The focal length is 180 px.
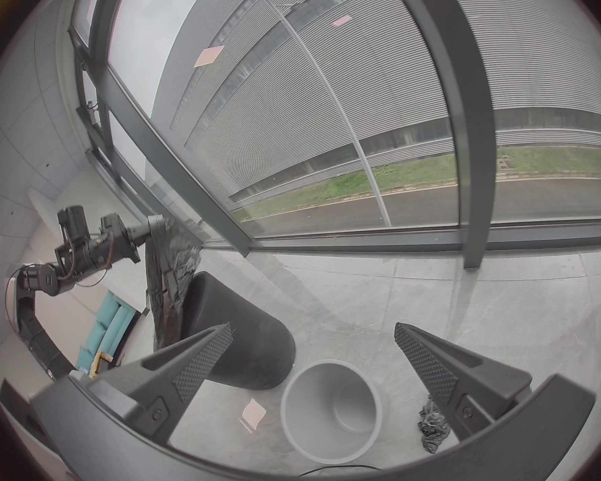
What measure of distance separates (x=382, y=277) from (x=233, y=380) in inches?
26.42

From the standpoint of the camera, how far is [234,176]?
927mm

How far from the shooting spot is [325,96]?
1.429 ft

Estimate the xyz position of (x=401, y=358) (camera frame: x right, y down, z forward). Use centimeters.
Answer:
(31.2, 36.9, 43.8)

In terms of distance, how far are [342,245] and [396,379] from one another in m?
0.615

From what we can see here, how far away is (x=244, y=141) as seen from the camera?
0.705 meters

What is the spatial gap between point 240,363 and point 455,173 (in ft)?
2.932

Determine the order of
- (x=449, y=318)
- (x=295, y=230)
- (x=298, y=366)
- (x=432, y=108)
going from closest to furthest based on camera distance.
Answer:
(x=432, y=108)
(x=449, y=318)
(x=298, y=366)
(x=295, y=230)

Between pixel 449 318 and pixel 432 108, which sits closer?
pixel 432 108

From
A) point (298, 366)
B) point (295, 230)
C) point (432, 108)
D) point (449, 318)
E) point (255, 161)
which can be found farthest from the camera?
point (295, 230)

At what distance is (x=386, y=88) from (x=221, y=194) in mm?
1108

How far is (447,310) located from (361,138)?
0.628 metres

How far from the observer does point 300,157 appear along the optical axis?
0.661 metres

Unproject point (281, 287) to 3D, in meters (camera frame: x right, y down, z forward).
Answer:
(-0.108, 0.264, 0.977)

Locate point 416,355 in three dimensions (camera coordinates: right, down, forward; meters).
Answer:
(0.056, 0.056, 0.067)

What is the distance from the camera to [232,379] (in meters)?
0.464

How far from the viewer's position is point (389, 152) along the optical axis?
0.490 m

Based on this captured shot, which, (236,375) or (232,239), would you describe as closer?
(236,375)

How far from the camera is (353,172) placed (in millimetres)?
612

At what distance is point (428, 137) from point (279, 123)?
0.504 m

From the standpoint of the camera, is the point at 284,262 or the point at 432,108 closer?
the point at 432,108

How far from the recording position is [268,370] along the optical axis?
20.61 inches

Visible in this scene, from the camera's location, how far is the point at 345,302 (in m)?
0.700
